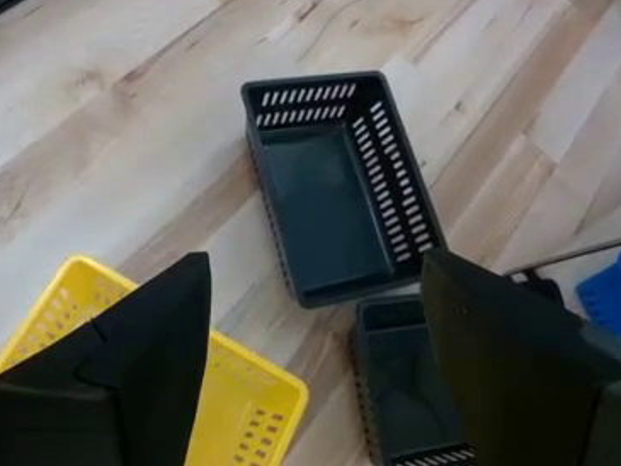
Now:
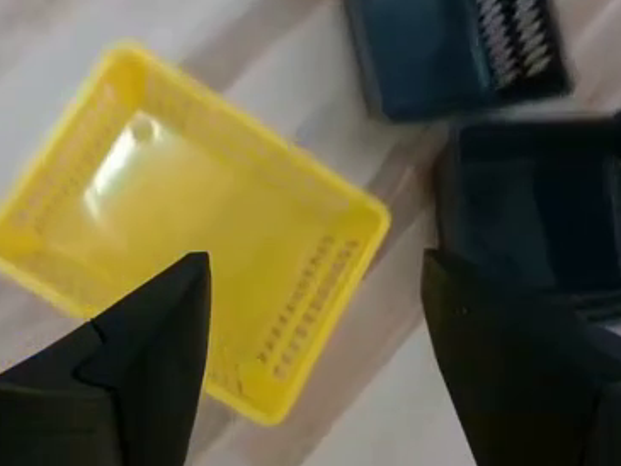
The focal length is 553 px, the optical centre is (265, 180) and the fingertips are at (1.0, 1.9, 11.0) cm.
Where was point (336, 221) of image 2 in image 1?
[263, 397]
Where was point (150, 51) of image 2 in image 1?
[99, 260]
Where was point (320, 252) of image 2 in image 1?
[253, 425]
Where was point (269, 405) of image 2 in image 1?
out of view
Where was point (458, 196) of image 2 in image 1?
[366, 363]
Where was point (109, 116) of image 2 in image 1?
[64, 314]
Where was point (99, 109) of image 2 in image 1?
[55, 309]
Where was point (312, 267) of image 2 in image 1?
[246, 439]
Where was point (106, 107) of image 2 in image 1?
[61, 307]
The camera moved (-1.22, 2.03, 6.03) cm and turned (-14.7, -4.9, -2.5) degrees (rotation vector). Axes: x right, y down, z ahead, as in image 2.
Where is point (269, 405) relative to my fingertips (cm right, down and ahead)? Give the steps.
Match in image 1: out of view, so can't triangulate
Depth: about 24.8 cm
Right of the camera = (x - centre x) * depth / focal length = (269 - 265) * 24.8 / 553 = 0.2 cm
Down from the camera = (y - centre y) * depth / focal length = (405 - 180) * 24.8 / 553 = 10.1 cm
From the fingertips = (right, down, depth) - fingertips = (0.2, 10.1, 24.8) - (1.0, 1.9, 11.0) = (-0.8, 8.2, 13.8) cm
If I closed now, would that point be between the fingertips? no
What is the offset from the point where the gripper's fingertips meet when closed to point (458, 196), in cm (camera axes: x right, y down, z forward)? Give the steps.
Match in image 1: (366, 363)
Lens distortion: small
With the camera's turn undone = (366, 363) rotated by (14.7, 4.9, 2.5) degrees = (405, 222)
Disparity in x = 405 - 458 = -53 px
Pixels from centre = 405 - 265 = 140 px
Depth = (focal length * move right - pixels from centre * move ahead) / disparity = (553 * (-1.22) - 140 * 6.03) / (-53) = (-674.66 - 844.2) / (-53) = -1518.86 / (-53) = 28.7 cm
Right of the camera = (x - centre x) * depth / focal length = (458 - 265) * 28.7 / 553 = 10.0 cm
Down from the camera = (y - centre y) * depth / focal length = (196 - 180) * 28.7 / 553 = 0.8 cm
From the fingertips = (right, down, depth) - fingertips = (10.0, 0.8, 28.7) - (1.0, 1.9, 11.0) = (9.0, -1.1, 17.7) cm
If I closed now, would that point be between the fingertips? no
